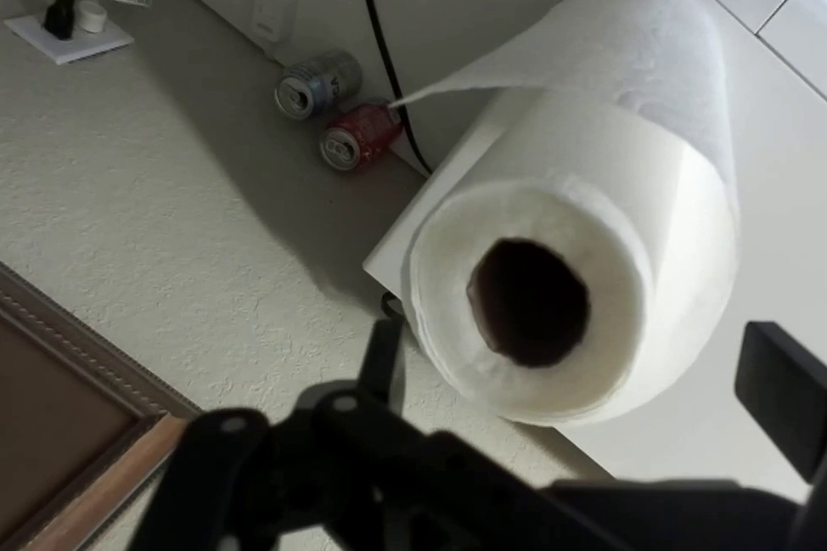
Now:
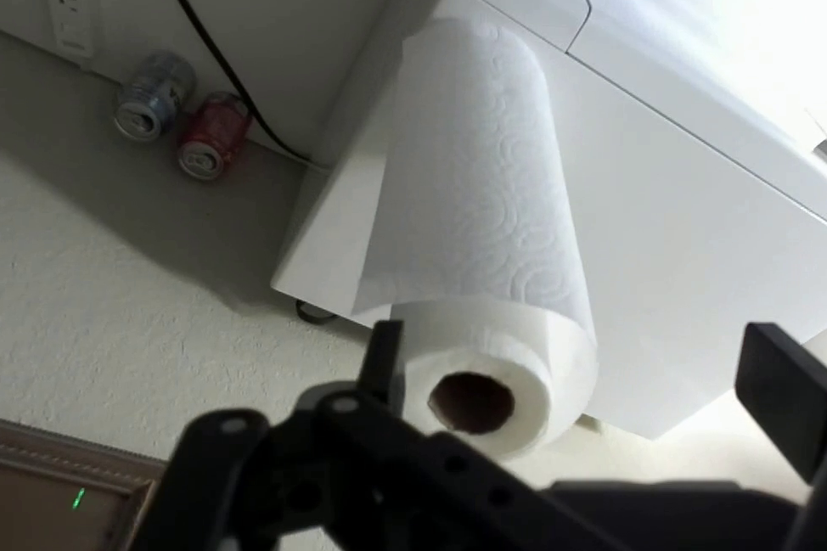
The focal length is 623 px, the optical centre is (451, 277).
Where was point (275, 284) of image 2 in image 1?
[367, 265]
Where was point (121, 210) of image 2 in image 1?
[251, 171]
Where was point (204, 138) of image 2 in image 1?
[349, 127]
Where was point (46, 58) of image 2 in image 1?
[239, 38]
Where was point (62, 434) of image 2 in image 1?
[105, 339]
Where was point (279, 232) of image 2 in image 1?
hidden
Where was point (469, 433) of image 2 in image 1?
[515, 360]
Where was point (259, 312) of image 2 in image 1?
[345, 300]
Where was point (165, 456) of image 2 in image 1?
[194, 400]
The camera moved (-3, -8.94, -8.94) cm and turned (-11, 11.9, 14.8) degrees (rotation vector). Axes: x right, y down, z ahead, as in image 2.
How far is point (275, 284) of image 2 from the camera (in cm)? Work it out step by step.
In image 1: (367, 265)
Lens distortion: small
With the camera's turn undone = (367, 265) rotated by (11, -11.9, -14.8) degrees = (211, 182)
Parallax in y = 182 - 284 = -102 px
Pixels from centre = 182 - 277 = -95 px
Depth = (focal length * move down - pixels from centre * move ahead) / parallax = (623 * (-8.94) - (-95) * (-8.94)) / (-102) = (-5569.62 - 849.3) / (-102) = -6418.92 / (-102) = 62.9 cm
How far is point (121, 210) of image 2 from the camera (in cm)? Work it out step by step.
In image 1: (251, 171)
Lens distortion: small
With the camera's turn undone = (251, 171) rotated by (11, -11.9, -14.8) degrees = (41, 108)
Parallax in y = 108 - 210 = -102 px
Pixels from centre = 108 - 277 = -169 px
Depth = (focal length * move down - pixels from centre * move ahead) / parallax = (623 * (-8.94) - (-169) * (-8.94)) / (-102) = (-5569.62 - 1510.86) / (-102) = -7080.48 / (-102) = 69.4 cm
